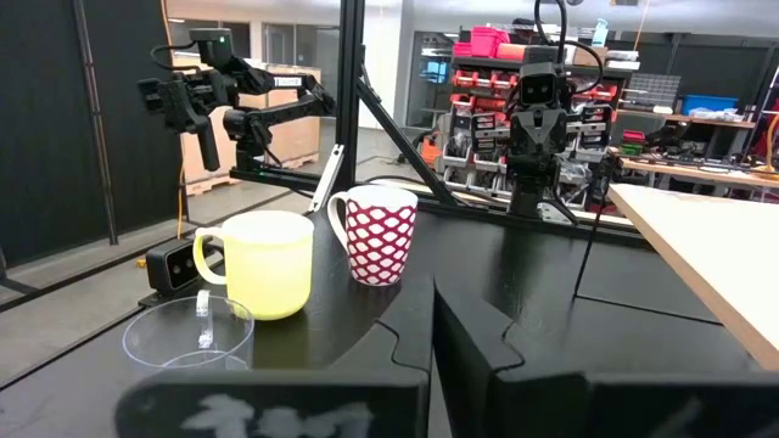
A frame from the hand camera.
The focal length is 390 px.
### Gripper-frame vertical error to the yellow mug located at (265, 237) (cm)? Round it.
down: 9 centimetres

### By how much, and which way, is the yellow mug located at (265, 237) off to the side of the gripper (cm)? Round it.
left: 13 centimetres

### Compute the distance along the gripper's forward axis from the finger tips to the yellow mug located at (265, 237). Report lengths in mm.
approximately 245 millimetres

